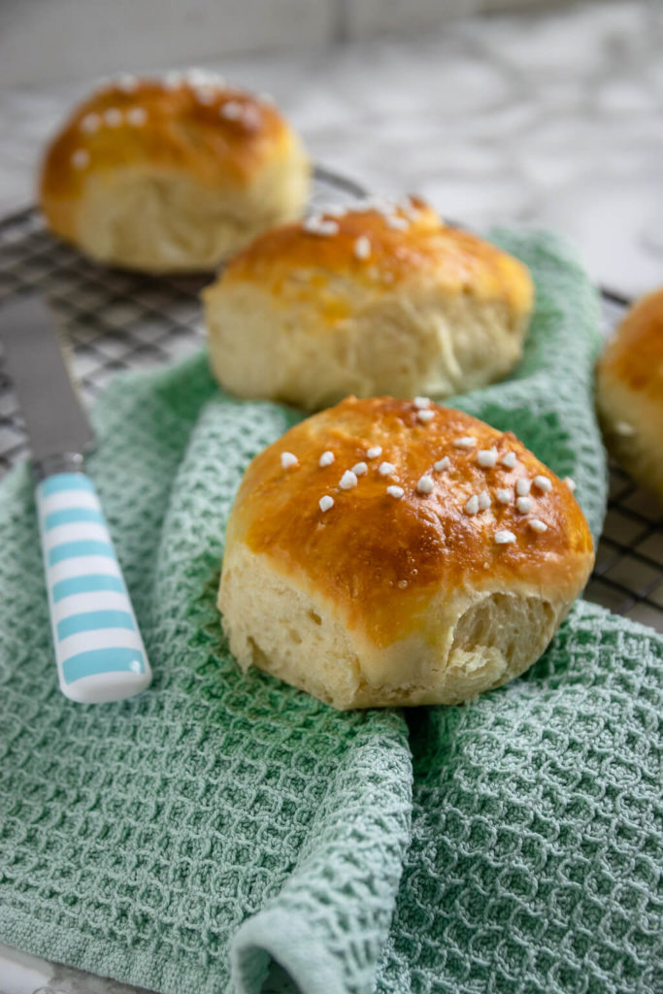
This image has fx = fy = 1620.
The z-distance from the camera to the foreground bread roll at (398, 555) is 15.7 in.
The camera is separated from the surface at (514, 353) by 20.4 in.
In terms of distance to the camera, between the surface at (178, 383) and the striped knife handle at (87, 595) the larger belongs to the surface at (178, 383).
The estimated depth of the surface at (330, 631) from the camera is 15.9 in.
